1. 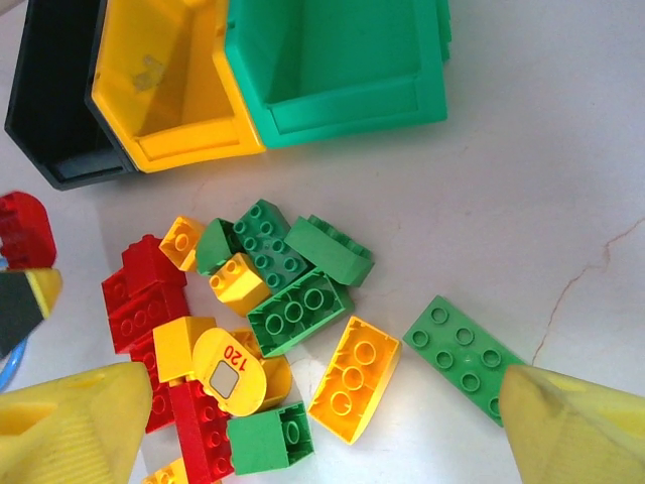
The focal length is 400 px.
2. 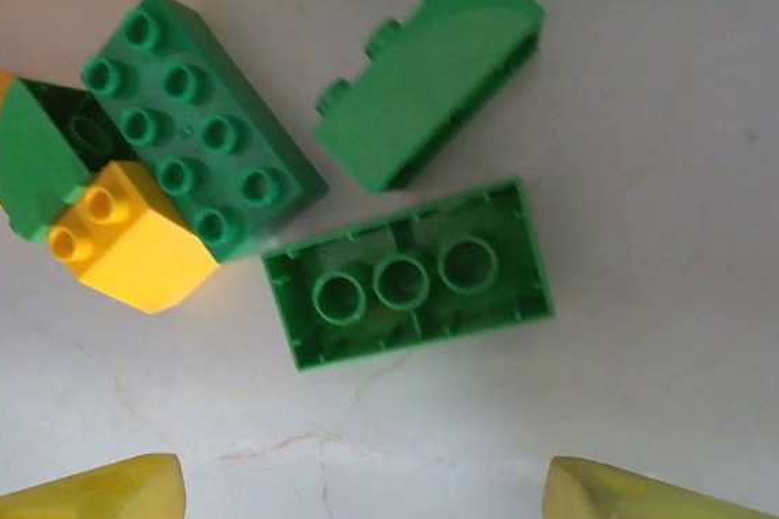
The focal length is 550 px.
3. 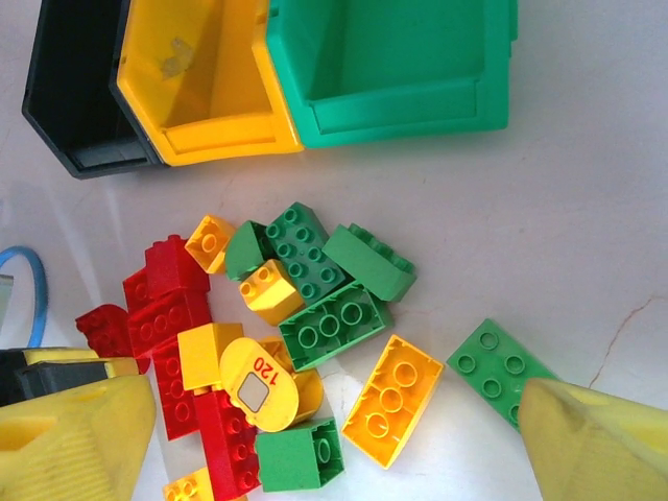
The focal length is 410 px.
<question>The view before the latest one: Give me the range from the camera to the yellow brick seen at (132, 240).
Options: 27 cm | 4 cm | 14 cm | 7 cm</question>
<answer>14 cm</answer>
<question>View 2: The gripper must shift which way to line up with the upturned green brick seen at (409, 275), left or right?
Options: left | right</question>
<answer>right</answer>
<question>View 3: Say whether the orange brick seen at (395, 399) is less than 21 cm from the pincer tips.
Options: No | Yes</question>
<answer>Yes</answer>
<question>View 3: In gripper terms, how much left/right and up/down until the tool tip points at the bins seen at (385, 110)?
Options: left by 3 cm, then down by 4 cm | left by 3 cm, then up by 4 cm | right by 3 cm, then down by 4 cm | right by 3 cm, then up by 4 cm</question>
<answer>right by 3 cm, then up by 4 cm</answer>
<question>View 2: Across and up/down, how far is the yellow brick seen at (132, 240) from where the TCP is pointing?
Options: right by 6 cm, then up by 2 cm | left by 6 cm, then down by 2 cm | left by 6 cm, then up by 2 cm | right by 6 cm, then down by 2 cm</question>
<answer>left by 6 cm, then up by 2 cm</answer>
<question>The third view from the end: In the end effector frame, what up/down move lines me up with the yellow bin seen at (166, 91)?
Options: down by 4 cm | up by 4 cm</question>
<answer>up by 4 cm</answer>
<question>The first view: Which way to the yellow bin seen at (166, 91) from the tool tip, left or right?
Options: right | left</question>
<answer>left</answer>
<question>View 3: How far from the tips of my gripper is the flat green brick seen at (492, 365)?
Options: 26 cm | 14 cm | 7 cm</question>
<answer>14 cm</answer>
